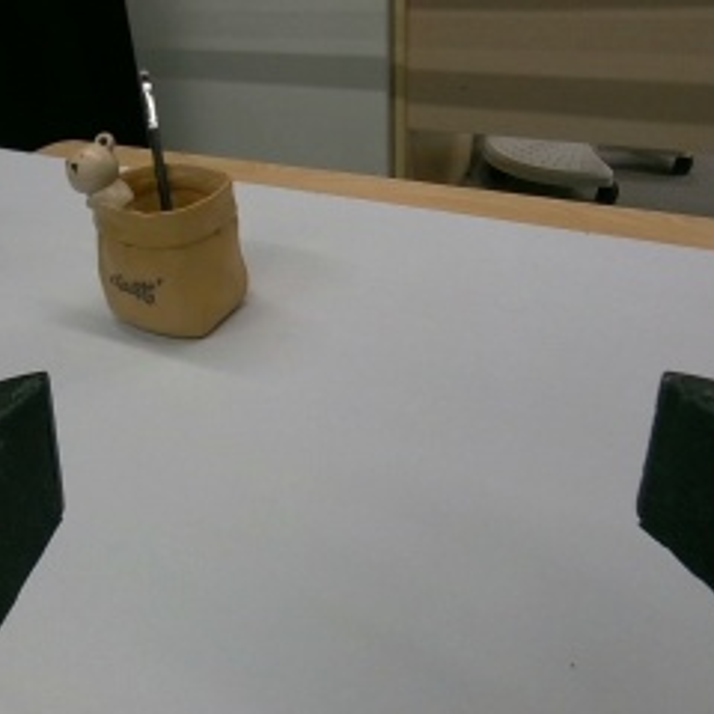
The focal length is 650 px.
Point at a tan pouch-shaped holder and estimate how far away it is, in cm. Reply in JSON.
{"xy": [171, 260], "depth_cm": 33.2}
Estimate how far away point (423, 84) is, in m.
1.48
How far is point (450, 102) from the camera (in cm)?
147.5
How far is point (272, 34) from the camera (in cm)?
155.9
